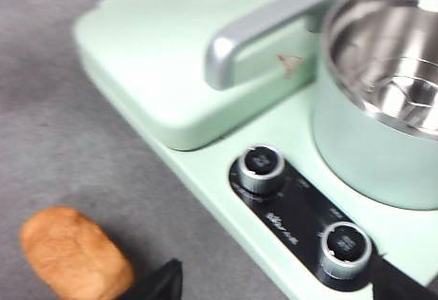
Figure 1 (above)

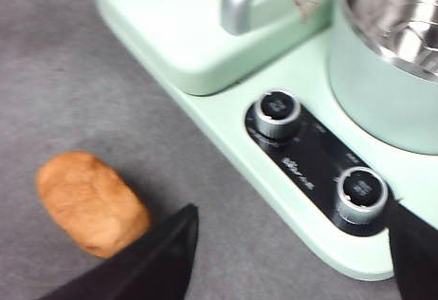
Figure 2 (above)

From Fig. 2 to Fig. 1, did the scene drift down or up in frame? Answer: Down
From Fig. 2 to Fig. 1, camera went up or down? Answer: Up
